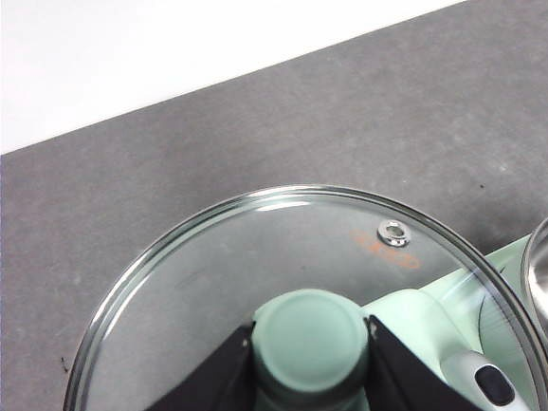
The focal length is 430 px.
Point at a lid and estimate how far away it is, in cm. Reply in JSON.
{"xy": [346, 249], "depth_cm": 16.9}
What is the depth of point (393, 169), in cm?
49.6
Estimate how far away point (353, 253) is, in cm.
16.9
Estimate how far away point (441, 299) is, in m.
0.161
